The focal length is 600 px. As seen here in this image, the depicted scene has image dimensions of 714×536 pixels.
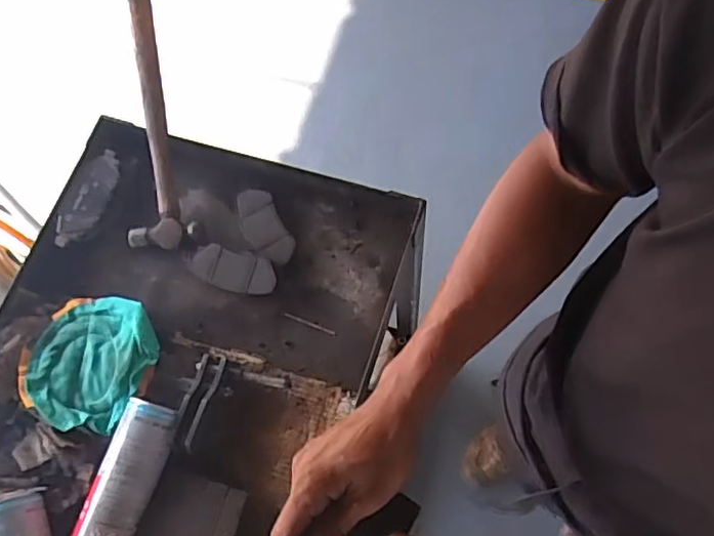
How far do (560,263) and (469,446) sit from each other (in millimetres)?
1006

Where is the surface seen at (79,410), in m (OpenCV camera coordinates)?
(-0.323, 0.167, 0.708)

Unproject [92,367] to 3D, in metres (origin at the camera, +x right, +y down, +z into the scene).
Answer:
(-0.315, 0.119, 0.724)

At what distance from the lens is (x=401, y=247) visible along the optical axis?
76.1cm

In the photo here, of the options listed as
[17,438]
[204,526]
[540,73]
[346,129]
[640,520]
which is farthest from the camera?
[540,73]

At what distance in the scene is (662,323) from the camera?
0.994 feet

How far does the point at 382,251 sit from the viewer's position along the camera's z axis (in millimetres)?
775

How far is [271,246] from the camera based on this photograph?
0.765 metres

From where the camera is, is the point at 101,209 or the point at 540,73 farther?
the point at 540,73

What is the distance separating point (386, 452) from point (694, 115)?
0.310 metres

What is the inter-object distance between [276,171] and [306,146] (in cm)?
112.1

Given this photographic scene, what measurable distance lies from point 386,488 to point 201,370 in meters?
0.344

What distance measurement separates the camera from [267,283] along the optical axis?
746mm

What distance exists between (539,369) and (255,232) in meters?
0.394

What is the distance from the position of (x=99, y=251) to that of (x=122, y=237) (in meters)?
0.033

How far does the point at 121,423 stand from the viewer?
67.3 cm

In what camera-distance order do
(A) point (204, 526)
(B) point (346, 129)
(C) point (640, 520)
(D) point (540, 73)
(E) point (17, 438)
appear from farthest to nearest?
(D) point (540, 73), (B) point (346, 129), (E) point (17, 438), (A) point (204, 526), (C) point (640, 520)

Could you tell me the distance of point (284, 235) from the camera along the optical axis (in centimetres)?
77.2

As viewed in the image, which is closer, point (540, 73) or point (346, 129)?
point (346, 129)

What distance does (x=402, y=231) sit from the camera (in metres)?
0.767

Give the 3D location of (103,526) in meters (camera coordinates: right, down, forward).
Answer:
(-0.261, 0.267, 0.625)

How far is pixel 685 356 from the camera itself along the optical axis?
0.970ft
